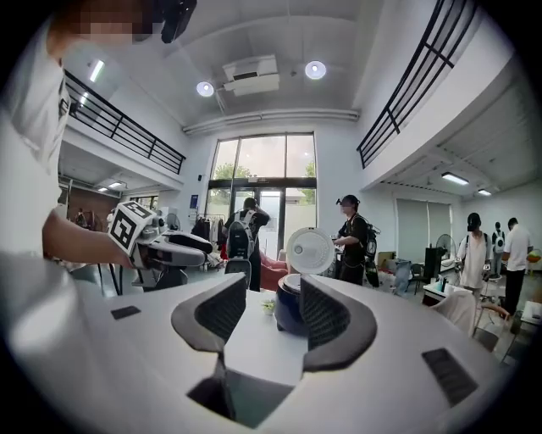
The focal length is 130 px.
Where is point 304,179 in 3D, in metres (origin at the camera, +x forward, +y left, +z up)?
(3.512, -0.970, 0.935)

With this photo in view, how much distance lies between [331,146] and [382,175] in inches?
71.57

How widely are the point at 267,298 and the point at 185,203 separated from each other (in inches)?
161.29

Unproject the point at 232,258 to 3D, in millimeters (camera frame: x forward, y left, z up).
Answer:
(1460, 458, -557)

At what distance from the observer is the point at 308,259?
66.1 centimetres

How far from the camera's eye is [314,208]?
3.399m

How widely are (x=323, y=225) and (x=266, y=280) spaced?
1.998m

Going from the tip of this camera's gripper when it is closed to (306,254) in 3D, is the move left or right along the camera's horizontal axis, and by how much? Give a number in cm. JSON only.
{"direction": "right", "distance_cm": 20.9}

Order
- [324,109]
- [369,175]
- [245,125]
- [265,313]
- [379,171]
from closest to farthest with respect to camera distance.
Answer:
1. [265,313]
2. [379,171]
3. [369,175]
4. [324,109]
5. [245,125]

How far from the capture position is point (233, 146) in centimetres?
411.7

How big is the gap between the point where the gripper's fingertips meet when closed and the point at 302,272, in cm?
63.1

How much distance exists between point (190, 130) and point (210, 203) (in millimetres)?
2901

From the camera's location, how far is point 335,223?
117.46 inches

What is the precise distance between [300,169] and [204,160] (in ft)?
10.292

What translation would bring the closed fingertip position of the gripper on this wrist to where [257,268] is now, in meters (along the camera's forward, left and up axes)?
(1.432, 0.163, -0.661)

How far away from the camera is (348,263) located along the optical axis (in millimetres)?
1517

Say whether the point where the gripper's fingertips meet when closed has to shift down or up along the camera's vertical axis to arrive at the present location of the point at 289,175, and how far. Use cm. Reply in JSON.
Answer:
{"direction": "up", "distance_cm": 111.4}

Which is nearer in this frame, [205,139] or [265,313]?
[265,313]

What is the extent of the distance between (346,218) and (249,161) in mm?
3301

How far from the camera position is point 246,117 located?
351.5 centimetres

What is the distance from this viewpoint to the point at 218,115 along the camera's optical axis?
3.669 meters

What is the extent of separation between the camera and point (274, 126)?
12.089 ft

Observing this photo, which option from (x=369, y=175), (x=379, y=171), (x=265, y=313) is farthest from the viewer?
(x=369, y=175)

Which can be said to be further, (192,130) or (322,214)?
(192,130)

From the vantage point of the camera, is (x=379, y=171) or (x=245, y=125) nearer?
(x=379, y=171)

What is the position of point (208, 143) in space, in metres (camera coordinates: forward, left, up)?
(3.966, 2.186, 2.427)

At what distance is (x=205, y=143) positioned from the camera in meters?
3.987
